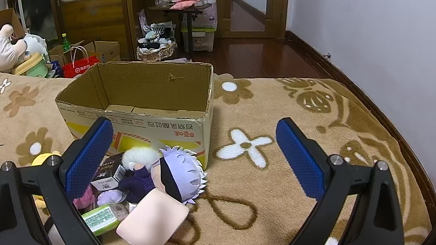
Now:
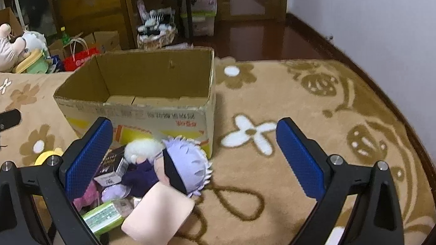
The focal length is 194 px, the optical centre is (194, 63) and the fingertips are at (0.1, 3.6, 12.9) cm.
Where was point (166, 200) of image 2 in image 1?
[161, 207]
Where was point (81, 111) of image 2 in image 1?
[82, 116]
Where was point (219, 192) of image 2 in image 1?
[213, 201]
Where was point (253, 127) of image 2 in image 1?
[248, 140]
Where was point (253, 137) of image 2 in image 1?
[247, 150]
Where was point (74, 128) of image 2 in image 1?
[73, 133]
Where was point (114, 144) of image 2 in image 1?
[112, 151]
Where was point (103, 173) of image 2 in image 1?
[100, 178]
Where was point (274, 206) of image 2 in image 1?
[267, 216]
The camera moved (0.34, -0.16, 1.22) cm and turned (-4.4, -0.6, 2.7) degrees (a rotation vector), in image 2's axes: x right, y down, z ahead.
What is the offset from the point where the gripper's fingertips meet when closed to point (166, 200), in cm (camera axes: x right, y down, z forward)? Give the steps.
Match in image 1: (161, 207)
Lens distortion: too large to triangulate
Estimated depth ~ 16.3 cm
Right of the camera ~ -3.0 cm
Down from the camera ~ 14.3 cm
From the fingertips = (right, down, depth) - fingertips = (-3.0, 14.3, 16.3) - (0.1, 3.6, 12.9) = (-3.1, 10.7, 3.4) cm
Between the fingers? no
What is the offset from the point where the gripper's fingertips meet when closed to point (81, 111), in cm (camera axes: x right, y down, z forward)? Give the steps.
Match in image 1: (82, 116)
Lens distortion: too large to triangulate
Estimated depth ~ 23.9 cm
Right of the camera ~ -16.4 cm
Down from the camera ~ 7.0 cm
From the fingertips = (right, down, depth) - fingertips = (-16.4, 7.0, 23.9) - (0.1, 3.6, 12.9) = (-16.5, 3.4, 11.0) cm
Between the fingers? no
